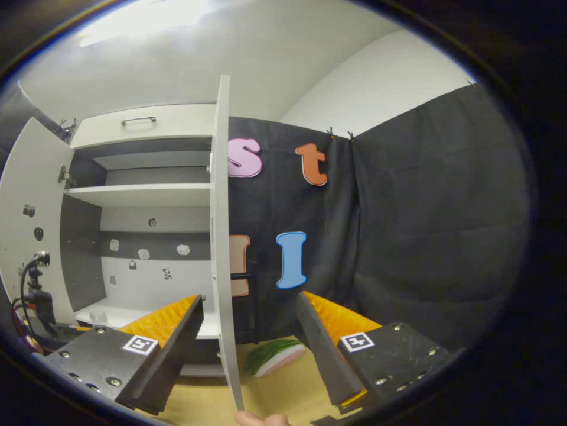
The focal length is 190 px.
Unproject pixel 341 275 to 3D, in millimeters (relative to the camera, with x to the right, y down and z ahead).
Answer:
(327, 374, 944)

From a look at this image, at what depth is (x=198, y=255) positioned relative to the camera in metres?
0.654

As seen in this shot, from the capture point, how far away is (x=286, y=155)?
3.103 feet

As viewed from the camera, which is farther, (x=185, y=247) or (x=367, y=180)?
(x=367, y=180)

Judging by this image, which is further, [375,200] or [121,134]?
[375,200]

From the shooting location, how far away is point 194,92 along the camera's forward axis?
4.503 ft

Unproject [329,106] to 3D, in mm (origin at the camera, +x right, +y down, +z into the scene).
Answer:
(447, -1038, 1390)

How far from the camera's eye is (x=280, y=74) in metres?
1.379

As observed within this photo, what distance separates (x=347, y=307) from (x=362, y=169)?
0.902 metres

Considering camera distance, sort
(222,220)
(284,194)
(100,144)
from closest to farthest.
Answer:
(222,220) < (100,144) < (284,194)

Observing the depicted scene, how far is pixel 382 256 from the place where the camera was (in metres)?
0.846

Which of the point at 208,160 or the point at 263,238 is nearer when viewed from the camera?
the point at 208,160

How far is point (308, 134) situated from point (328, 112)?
0.646 meters

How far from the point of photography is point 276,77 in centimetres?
141.1

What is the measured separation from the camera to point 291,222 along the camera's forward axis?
2.947ft

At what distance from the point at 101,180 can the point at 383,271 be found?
134.9 centimetres

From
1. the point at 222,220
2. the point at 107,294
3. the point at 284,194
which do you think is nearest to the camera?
the point at 222,220

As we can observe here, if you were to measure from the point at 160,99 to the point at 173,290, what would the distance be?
6.638ft

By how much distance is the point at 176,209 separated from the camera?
2.106ft

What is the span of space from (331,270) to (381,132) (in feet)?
2.909

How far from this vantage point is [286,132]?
0.987 metres

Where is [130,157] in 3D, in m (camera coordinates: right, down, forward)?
(-0.501, -0.221, 0.455)
